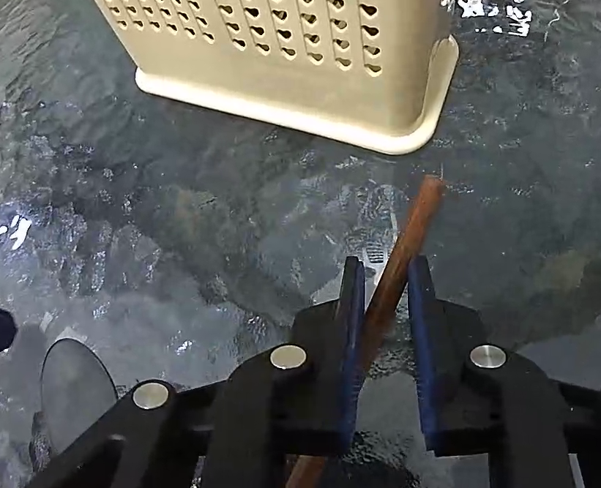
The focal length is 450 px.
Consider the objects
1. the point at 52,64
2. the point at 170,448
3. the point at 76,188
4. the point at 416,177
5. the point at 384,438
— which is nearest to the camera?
the point at 170,448

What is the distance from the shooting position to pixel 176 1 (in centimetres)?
12.3

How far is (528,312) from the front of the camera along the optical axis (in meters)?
0.121

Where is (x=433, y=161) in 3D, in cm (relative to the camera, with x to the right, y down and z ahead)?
(4.5, -2.8, 14.6)

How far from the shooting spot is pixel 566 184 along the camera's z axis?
13.3cm

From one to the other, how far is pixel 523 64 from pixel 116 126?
17.5cm

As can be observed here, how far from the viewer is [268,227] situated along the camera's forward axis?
0.149 metres

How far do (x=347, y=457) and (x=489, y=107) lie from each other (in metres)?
0.129

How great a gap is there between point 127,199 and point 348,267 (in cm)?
9.5

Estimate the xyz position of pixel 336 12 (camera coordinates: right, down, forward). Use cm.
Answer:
(0.8, -5.8, 10.2)

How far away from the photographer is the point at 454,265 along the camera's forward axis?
0.132 m

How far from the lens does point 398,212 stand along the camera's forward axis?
0.142m

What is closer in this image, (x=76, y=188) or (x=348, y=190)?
(x=348, y=190)

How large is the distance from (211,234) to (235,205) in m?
0.013

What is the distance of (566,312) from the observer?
0.118m

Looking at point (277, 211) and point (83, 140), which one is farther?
point (83, 140)

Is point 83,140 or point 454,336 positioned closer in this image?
point 454,336

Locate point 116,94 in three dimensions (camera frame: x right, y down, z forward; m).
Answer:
(-0.089, -0.064, 0.190)

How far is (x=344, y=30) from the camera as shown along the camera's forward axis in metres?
0.107

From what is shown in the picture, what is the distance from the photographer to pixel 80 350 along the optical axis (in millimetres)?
146

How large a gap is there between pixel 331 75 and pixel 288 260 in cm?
5.8

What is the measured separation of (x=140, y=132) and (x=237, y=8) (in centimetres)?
8.2

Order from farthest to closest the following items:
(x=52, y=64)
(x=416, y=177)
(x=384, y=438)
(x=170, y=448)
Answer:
1. (x=52, y=64)
2. (x=416, y=177)
3. (x=384, y=438)
4. (x=170, y=448)
